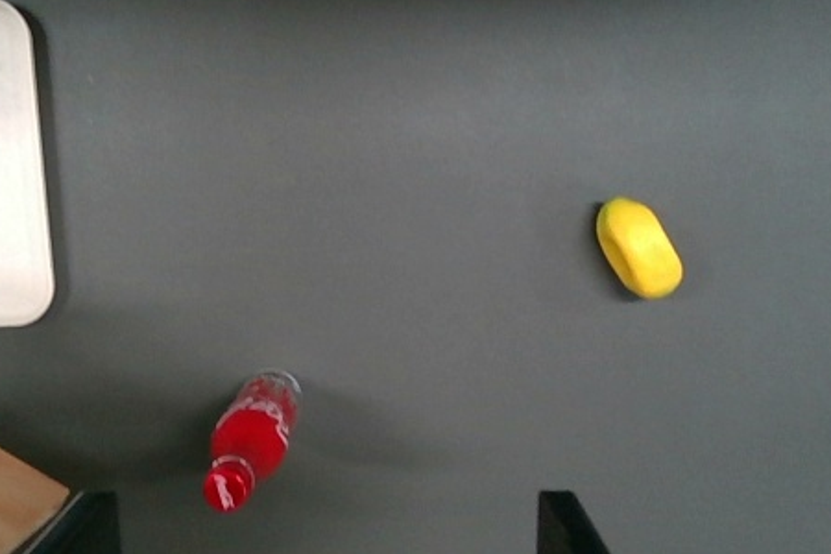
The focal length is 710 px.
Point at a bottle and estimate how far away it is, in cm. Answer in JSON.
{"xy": [252, 436], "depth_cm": 47.9}
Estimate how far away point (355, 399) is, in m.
0.616
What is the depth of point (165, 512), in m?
0.628
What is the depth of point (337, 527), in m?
0.628
